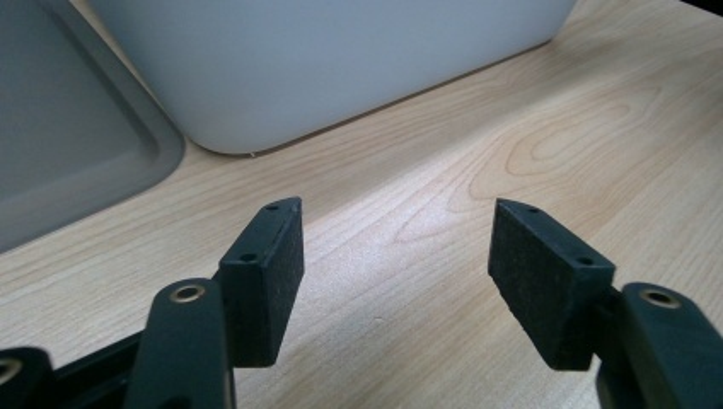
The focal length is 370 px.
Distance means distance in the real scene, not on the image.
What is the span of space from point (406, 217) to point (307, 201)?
0.139 ft

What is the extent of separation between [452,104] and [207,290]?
0.19m

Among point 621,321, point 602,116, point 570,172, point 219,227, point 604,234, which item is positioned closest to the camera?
point 621,321

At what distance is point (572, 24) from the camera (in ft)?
1.06

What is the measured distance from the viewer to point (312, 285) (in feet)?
0.43

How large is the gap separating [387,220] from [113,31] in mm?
177

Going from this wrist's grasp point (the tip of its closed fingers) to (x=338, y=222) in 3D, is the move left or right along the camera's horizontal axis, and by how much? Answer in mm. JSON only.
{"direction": "left", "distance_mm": 19}

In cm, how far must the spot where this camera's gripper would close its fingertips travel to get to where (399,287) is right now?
3.2

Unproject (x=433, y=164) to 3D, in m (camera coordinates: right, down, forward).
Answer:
(0.035, -0.020, 0.182)

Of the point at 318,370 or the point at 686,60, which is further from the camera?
the point at 686,60

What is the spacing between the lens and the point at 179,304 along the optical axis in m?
0.06

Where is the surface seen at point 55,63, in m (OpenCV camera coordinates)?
(-0.159, -0.073, 0.190)

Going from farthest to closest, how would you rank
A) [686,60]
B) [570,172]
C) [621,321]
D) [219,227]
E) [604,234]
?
[686,60]
[570,172]
[604,234]
[219,227]
[621,321]

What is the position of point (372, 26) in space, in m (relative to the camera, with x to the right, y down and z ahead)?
(0.005, -0.075, 0.156)

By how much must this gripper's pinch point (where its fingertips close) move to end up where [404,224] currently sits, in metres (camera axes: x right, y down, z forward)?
(0.009, 0.001, 0.042)

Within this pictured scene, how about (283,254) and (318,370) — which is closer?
(283,254)

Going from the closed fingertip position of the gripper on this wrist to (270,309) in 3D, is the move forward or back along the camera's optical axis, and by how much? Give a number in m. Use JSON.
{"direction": "back", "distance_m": 0.042}

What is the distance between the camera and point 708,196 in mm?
192

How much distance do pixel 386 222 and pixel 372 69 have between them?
75 mm

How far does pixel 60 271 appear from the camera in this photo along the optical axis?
0.406 ft

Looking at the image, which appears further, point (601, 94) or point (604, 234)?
point (601, 94)

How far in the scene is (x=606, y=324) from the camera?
0.07 metres

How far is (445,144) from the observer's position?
0.19 meters

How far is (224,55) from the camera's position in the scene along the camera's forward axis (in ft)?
0.42

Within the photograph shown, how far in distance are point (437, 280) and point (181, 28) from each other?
12.4cm

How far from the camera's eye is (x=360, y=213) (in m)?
0.16

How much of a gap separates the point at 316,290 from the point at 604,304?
0.292 ft
